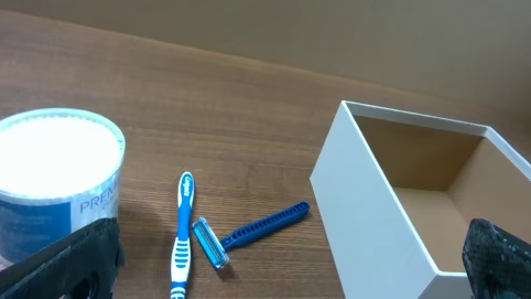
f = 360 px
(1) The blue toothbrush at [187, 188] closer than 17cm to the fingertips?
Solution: no
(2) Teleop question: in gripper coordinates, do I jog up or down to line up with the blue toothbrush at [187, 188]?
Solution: It's down.
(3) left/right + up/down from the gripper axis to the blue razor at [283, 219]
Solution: Go 1.1cm left and 15.5cm down.
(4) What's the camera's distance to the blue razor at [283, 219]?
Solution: That's 31.9cm.
